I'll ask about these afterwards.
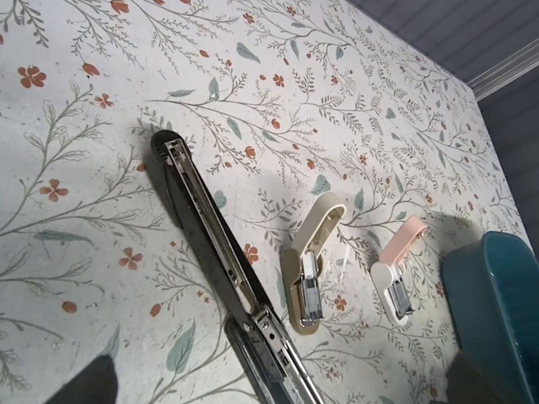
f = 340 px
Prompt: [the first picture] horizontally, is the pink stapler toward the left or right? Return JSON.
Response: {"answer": "right"}

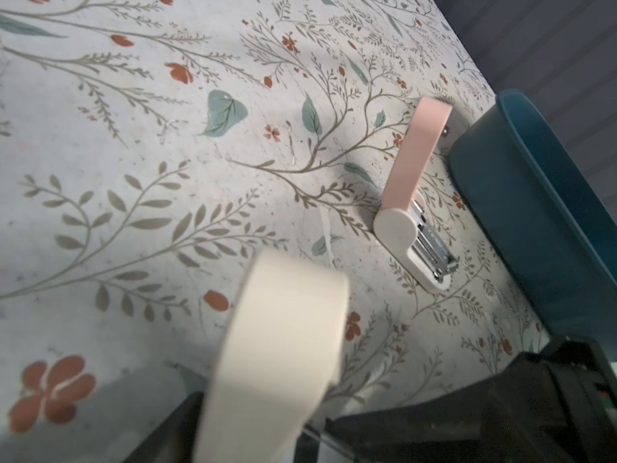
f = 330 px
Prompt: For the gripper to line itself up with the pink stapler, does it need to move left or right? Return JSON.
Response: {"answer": "right"}

